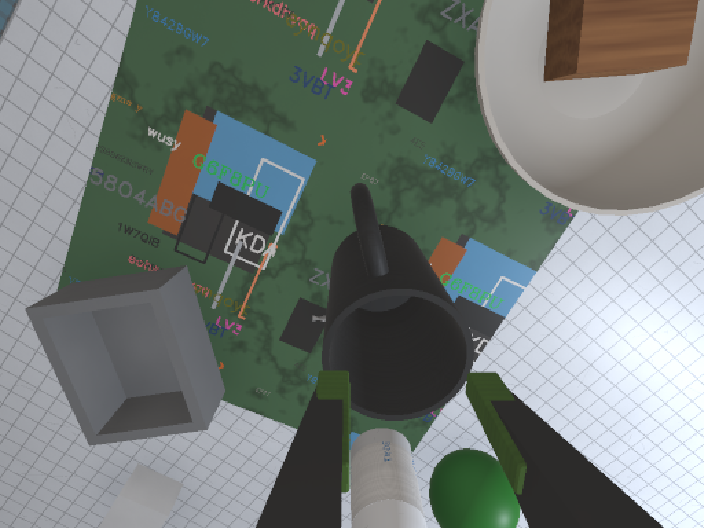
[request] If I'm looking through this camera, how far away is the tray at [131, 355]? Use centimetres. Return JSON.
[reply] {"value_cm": 28.8}
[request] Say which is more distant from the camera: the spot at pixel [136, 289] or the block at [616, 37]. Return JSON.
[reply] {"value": "spot at pixel [136, 289]"}
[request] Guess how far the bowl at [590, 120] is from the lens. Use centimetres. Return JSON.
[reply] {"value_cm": 23.7}
